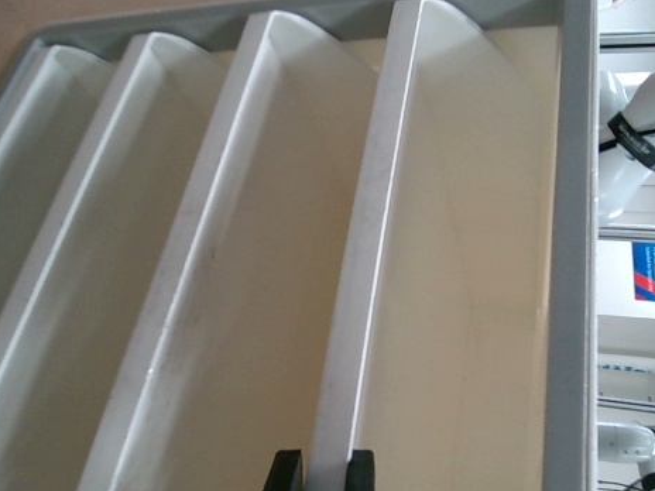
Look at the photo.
the point at 578,33 observed depth (mm): 206
the uppermost drawer @ 376,254–the point at 617,431 distance (mm): 1537
the point at 441,199 to the point at 578,33 dist (mm): 83
estimated depth of the uppermost drawer @ 376,254 (mm): 179
the point at 448,148 camera range (mm): 239
closest to lens, the point at 233,30 or the point at 617,431: point at 233,30
